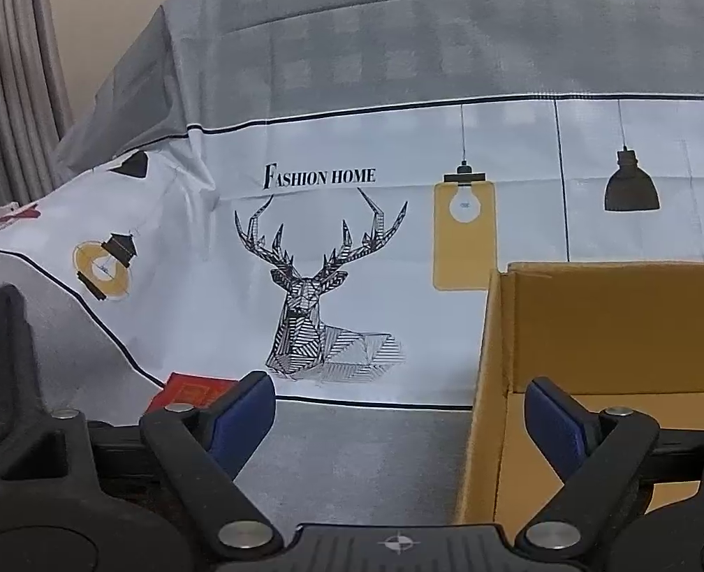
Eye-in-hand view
how far away is pixel (248,125) from the camera in this shot
Give it in m. Roughly is fine. Reply in plain English.
Pixel (248,125) appears at a camera distance of 0.59 m.

how far away is pixel (541,229) from the camera in this shot
Give it in m. Roughly is fine. Reply in plain English.
Pixel (541,229) appears at a camera distance of 0.48 m.

how far away is pixel (200,186) from the camera in this shot
Give it in m. Roughly is fine. Reply in plain English.
Pixel (200,186) appears at a camera distance of 0.59 m.

how far away is pixel (114,11) from the camera in this shot
Give it in m. Roughly is fine. Reply in plain English.
Pixel (114,11) appears at a camera distance of 0.80 m.

how far away is pixel (90,49) from the camera in this shot
Give it in m. Roughly is fine. Reply in plain English.
Pixel (90,49) appears at a camera distance of 0.85 m.

how far away is pixel (510,141) from the camera in this shot
Give it in m. Roughly is fine. Reply in plain English.
Pixel (510,141) appears at a camera distance of 0.50 m.

Can you tell how far pixel (232,94) is from the camera? Give it in m. Roughly is fine. Reply in plain English.
The distance from the camera to pixel (232,94) is 0.60 m.

